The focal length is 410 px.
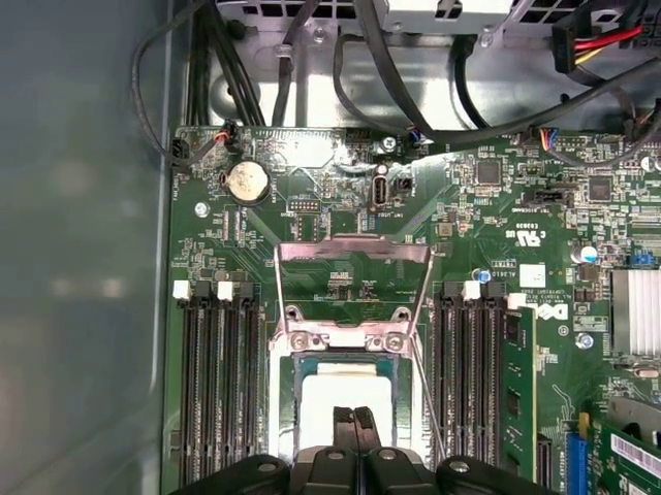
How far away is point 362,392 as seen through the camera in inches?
7.66

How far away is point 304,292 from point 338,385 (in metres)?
0.048

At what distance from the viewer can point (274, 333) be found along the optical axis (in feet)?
0.667

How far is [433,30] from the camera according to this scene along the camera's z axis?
0.139m

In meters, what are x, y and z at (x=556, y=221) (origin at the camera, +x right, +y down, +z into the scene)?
(0.116, -0.016, 0.208)

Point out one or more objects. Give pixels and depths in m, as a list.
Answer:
- cpu cover (351, 252): 0.205 m

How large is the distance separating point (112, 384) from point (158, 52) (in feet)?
0.495

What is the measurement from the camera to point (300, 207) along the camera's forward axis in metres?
0.208

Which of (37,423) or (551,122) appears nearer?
(37,423)

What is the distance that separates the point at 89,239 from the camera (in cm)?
14.2

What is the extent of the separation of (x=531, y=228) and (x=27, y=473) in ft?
0.733

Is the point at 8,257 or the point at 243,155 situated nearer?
the point at 8,257

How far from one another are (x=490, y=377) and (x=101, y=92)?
0.209 meters

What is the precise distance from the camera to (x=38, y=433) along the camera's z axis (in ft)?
0.387

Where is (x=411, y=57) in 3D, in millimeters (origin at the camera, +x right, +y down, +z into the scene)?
(45, -109, 227)

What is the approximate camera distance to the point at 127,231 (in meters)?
0.170

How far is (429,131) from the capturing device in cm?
19.0

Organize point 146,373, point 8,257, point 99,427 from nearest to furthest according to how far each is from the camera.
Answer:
point 8,257
point 99,427
point 146,373
